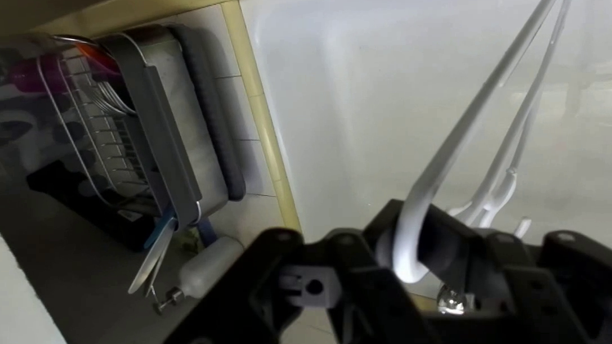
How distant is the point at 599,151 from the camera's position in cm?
56.3

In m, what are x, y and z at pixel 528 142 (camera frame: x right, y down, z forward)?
(0.343, -0.045, 0.618)

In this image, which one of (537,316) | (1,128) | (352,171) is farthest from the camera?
(1,128)

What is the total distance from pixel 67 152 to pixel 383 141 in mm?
695

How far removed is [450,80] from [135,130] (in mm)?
492

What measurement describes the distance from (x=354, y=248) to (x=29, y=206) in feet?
5.039

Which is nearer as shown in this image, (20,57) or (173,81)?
(173,81)

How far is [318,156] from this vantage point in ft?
2.564

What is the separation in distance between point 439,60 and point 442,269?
582mm

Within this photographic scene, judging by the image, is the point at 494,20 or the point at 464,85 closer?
the point at 494,20

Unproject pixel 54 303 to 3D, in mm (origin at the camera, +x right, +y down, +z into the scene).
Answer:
(-567, 299, 962)

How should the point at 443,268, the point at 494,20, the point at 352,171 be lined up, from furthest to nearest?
1. the point at 352,171
2. the point at 494,20
3. the point at 443,268

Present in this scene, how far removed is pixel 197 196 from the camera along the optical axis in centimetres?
69.2

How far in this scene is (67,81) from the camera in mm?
865

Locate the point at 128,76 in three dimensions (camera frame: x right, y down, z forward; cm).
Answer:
(-24.6, -13.2, 58.9)

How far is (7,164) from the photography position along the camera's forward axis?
3.186 feet

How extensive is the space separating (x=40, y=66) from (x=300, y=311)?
92.1 centimetres

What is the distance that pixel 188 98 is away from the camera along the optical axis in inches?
26.31

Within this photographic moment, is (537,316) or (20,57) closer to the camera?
(537,316)

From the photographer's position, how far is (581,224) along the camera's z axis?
2.018 ft

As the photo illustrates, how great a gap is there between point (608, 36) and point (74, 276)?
1178 mm

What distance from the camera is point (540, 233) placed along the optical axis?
662 mm

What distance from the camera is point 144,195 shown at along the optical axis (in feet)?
2.999
